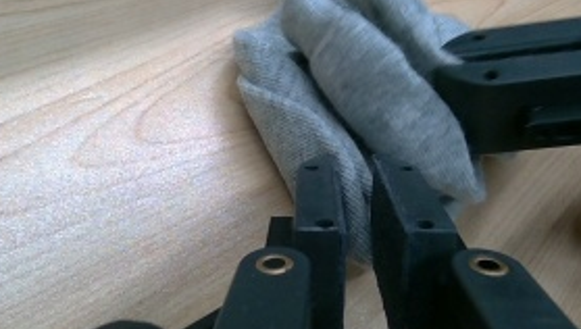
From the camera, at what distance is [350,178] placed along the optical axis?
0.310 feet

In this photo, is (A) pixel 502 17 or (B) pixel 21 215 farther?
(A) pixel 502 17

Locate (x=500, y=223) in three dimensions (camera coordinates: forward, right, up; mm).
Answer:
(143, 68, -19)

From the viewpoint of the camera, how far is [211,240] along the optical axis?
4.15 inches

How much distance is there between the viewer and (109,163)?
0.11 metres

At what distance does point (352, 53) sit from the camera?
95 mm

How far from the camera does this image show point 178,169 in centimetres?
11.2

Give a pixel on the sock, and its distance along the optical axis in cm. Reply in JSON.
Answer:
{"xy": [359, 65], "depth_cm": 9.6}

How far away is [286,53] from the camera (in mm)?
107

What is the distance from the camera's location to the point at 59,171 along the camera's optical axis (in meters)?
0.10

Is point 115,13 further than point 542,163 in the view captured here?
No

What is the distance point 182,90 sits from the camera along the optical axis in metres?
0.12

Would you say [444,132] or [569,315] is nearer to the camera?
[444,132]

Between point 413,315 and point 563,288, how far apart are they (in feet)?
0.34

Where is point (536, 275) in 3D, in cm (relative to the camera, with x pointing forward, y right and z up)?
(13.7, 7.7, -3.5)

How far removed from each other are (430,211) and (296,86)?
48 mm

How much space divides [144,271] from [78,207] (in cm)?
2.0

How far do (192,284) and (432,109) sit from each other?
0.06 metres
